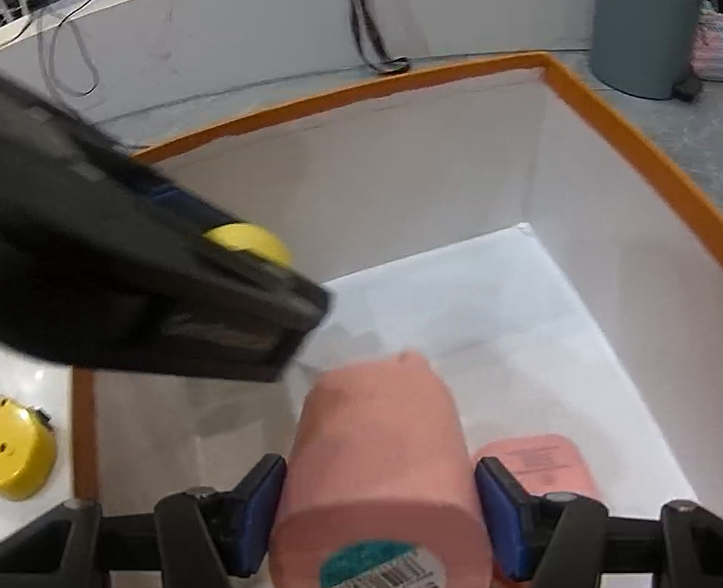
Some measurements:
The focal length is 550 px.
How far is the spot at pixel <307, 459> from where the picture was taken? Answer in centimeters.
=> around 12.1 cm
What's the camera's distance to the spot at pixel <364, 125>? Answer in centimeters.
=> around 24.7 cm
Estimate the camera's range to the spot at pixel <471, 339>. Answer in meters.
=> around 0.282 m
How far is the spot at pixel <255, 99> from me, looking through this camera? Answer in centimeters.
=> around 126.3 cm
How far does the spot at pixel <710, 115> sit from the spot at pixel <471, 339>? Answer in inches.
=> around 46.3 in
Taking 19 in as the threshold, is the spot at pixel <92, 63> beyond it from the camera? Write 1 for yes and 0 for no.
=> 1
